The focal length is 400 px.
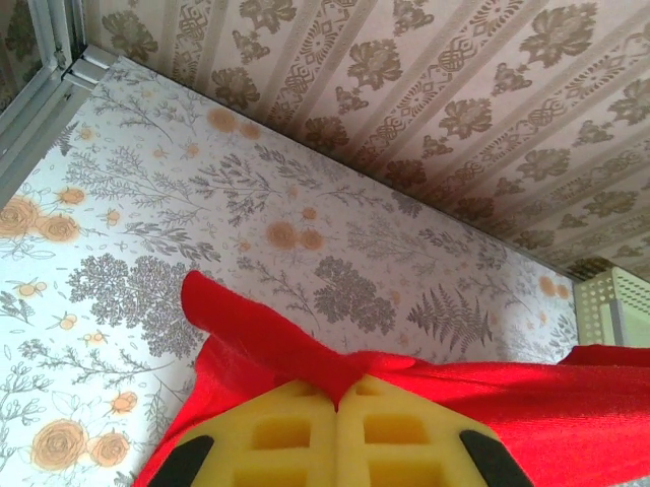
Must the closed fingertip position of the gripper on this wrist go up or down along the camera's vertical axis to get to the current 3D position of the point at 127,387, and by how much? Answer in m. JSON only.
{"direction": "down", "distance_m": 0.102}

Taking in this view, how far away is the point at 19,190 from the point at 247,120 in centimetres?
28.1

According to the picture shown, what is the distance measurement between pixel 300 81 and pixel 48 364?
41.8 cm

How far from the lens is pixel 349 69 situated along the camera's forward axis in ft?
1.58

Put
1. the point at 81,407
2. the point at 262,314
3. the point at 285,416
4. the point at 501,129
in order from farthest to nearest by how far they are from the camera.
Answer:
1. the point at 501,129
2. the point at 81,407
3. the point at 262,314
4. the point at 285,416

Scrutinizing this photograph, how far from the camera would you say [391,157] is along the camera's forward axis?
600 mm

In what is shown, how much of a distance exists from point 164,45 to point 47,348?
382 mm

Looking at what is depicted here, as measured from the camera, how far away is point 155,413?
37.5 cm

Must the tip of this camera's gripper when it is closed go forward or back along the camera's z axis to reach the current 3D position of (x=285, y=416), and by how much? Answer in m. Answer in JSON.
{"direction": "back", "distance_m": 0.022}

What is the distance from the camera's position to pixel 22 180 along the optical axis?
1.328 feet

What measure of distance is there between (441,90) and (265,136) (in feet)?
0.80

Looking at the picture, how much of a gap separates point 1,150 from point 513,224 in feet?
2.36

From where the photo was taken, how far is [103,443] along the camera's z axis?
13.74 inches

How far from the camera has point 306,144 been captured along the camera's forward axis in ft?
1.99

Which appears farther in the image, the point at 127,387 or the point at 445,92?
the point at 445,92

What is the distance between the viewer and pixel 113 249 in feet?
1.36

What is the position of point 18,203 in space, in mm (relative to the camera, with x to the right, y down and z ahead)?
(-310, -41, 392)

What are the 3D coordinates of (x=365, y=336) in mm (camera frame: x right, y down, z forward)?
(47, 118, 506)

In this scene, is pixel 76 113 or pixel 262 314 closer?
pixel 262 314

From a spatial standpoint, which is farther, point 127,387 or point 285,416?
point 127,387

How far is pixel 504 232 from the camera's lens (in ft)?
2.32

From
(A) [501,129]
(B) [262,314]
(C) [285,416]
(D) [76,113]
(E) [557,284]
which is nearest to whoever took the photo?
(C) [285,416]

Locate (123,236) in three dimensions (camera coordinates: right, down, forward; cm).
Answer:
(-22.1, -0.8, 42.4)

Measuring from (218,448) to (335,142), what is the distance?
56.5 centimetres

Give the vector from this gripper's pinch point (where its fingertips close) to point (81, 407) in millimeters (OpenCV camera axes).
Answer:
(-224, 113, 259)

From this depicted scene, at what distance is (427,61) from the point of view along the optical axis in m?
0.46

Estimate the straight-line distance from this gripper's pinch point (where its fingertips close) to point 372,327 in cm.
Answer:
43.1
